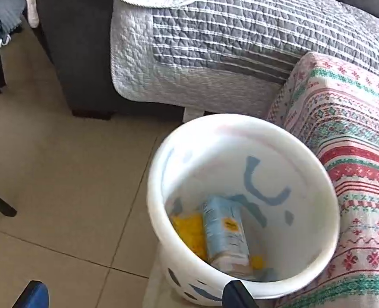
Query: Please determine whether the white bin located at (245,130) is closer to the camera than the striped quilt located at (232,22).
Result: Yes
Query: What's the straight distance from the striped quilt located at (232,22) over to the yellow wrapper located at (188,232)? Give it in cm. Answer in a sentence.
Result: They're about 36.6 cm apart.
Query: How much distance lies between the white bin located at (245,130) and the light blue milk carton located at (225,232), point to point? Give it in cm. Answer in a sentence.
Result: My estimate is 13.3 cm.
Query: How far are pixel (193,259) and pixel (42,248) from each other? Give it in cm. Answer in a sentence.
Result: It comes to 42.8 cm.
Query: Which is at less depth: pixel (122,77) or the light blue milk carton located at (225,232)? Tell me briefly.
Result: The light blue milk carton located at (225,232).
